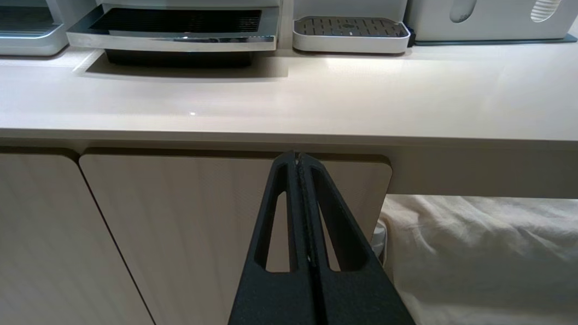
> Pixel <247, 32> or pixel <395, 236>: which one is farther away from the camera?
1) pixel <247, 32> 2) pixel <395, 236>
2) pixel <395, 236>
> Identify the one closer to the camera: the cabinet door @ <178, 252> or pixel <135, 36>.
1) pixel <135, 36> 2) the cabinet door @ <178, 252>
1) pixel <135, 36>
> Quick check: how far is the cabinet door @ <178, 252> from pixel <81, 10>?
1) 162.1 centimetres 2) 44.8 centimetres 3) 68.7 centimetres 4) 105.5 centimetres
2) 44.8 centimetres
> I need to know: is pixel <81, 10> over 100 centimetres from the camera?
1) Yes 2) No
2) No
